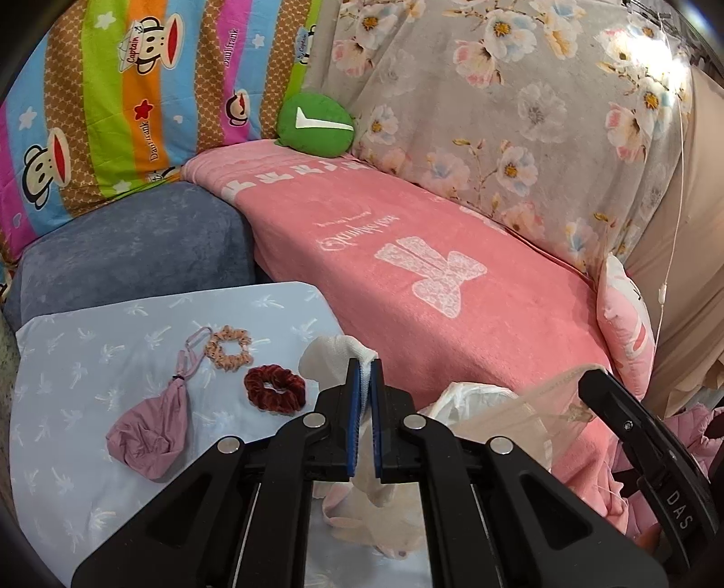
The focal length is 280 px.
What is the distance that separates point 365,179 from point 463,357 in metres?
0.73

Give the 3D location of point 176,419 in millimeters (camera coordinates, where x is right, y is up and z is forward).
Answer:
(-223, -145, 243)

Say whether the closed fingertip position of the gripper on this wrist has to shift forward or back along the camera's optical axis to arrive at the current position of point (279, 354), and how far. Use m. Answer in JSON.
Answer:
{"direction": "forward", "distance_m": 0.266}

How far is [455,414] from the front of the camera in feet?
1.47

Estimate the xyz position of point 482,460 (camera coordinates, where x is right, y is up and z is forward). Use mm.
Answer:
(32, -46, 63)

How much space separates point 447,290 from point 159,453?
0.56 m

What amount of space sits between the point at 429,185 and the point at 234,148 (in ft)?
2.59

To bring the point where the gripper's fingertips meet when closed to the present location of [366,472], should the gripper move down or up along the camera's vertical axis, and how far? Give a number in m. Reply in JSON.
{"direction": "down", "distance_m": 0.063}

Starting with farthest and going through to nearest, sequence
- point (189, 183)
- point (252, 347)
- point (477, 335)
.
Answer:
1. point (189, 183)
2. point (477, 335)
3. point (252, 347)

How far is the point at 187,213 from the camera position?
63.3 centimetres

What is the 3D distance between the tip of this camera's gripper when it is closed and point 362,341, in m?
0.46

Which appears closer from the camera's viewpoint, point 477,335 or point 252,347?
point 252,347

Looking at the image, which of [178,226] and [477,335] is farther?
[178,226]

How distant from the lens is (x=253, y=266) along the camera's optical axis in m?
0.81

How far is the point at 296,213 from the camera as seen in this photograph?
2.096 ft

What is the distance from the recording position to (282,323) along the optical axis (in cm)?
44.2

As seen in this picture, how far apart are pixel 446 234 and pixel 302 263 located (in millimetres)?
416

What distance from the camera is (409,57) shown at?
75.9 centimetres

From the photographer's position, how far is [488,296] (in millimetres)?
587

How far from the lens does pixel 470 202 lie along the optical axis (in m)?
0.98

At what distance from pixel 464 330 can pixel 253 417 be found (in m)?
0.38

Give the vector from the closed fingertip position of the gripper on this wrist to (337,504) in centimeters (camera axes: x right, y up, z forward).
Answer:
(-3.5, -20.4, 12.2)

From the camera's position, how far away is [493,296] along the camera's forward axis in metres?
0.59

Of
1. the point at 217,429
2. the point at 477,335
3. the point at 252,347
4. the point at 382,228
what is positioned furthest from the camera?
the point at 382,228

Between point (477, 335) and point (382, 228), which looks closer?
point (477, 335)

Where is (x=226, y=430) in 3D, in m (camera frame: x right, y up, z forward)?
(-0.177, -0.168, 0.285)

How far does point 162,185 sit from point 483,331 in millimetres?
1072
